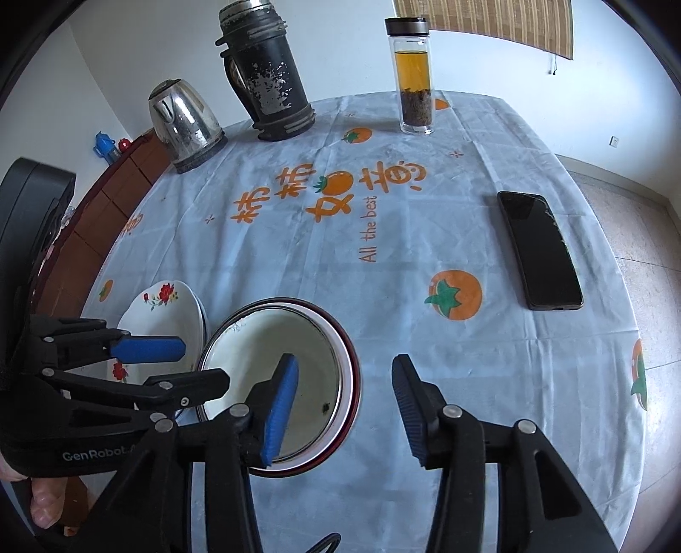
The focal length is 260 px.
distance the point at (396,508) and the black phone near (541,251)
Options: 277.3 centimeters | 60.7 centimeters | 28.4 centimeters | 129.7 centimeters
28.4 centimeters
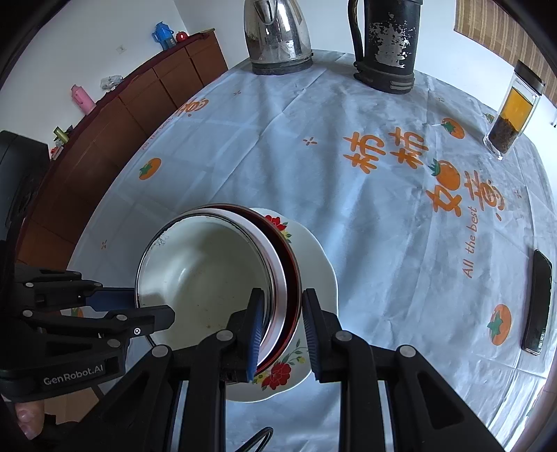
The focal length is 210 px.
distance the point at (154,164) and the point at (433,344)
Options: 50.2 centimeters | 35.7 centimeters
50.2 centimeters
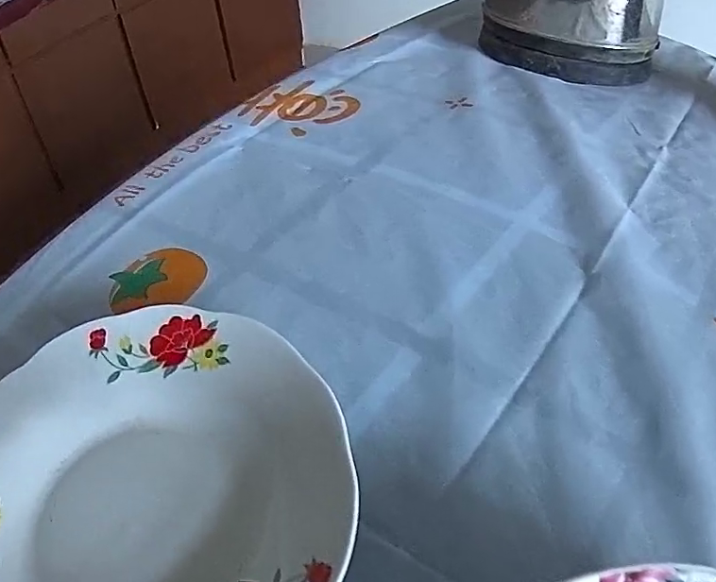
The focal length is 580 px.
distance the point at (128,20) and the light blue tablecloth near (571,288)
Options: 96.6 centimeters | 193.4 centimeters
193.4 centimeters
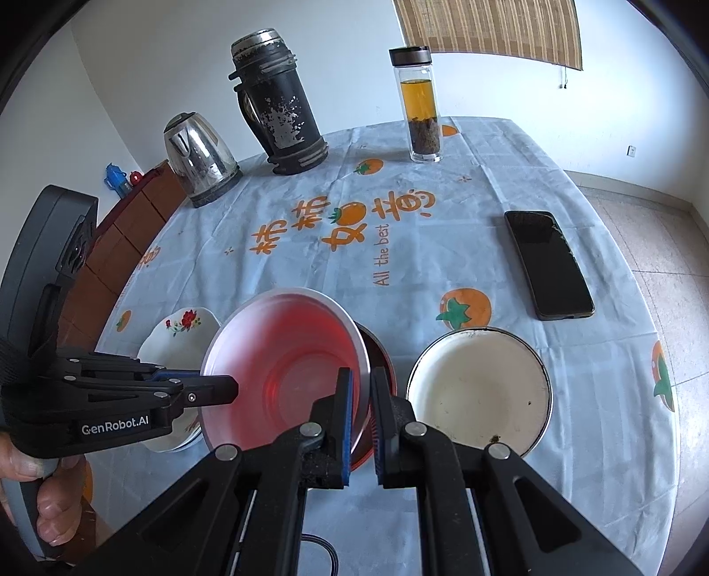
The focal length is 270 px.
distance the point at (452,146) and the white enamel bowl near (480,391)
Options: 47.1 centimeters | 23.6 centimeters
47.1 centimeters
